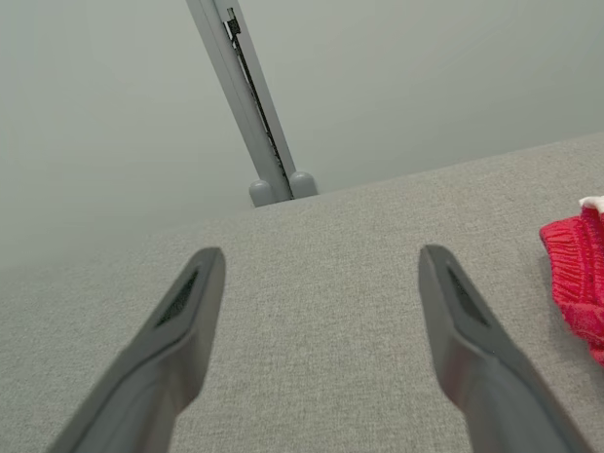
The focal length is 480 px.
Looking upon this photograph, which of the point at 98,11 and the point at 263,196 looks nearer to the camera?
the point at 98,11

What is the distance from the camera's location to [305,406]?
239 millimetres

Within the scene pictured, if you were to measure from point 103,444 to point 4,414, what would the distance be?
0.300 metres

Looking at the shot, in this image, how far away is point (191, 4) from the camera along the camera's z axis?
2.151 feet

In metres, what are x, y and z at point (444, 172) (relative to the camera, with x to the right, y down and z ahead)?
(0.121, -0.046, 0.403)

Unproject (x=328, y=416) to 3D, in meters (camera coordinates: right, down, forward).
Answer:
(0.013, 0.091, 0.230)

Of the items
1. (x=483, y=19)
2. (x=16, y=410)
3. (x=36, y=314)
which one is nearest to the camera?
(x=16, y=410)

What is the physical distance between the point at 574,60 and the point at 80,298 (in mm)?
666

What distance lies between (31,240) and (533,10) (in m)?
0.913

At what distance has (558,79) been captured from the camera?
0.651 meters

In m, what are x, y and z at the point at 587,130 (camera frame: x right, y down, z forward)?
(0.416, -0.141, 0.682)

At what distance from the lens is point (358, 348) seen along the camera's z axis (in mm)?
259

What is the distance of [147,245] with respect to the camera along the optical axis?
0.460 meters

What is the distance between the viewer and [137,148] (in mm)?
779

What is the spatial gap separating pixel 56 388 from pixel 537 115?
674 millimetres

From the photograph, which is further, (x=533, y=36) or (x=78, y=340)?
(x=533, y=36)

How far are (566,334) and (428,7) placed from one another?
521mm

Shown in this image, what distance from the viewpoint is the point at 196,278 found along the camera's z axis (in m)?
0.100

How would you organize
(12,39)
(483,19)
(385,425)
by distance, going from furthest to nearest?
1. (12,39)
2. (483,19)
3. (385,425)

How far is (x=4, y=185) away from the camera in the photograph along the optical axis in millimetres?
842

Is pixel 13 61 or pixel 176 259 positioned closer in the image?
pixel 176 259

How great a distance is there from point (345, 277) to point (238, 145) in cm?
49.2

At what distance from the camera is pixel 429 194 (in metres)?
0.379
